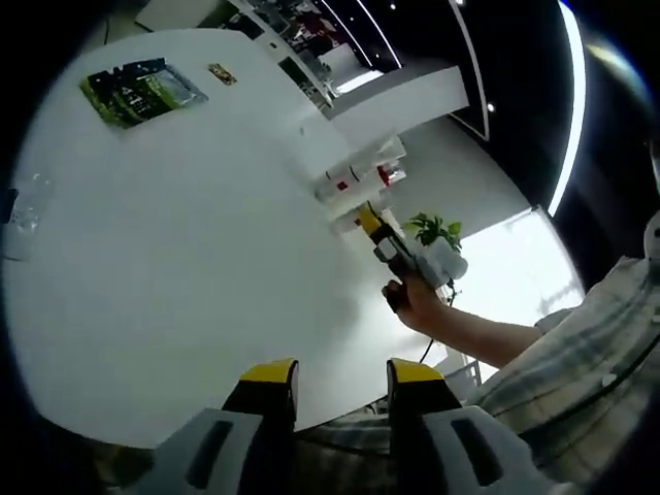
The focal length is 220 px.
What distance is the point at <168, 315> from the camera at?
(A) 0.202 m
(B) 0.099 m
(B)
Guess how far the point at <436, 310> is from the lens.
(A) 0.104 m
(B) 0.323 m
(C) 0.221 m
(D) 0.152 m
(B)
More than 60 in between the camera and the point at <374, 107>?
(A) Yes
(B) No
(A)
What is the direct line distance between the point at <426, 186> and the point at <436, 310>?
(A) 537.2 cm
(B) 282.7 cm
(B)
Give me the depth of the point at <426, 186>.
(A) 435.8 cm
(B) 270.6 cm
(B)
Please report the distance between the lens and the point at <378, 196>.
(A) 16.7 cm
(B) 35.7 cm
(B)
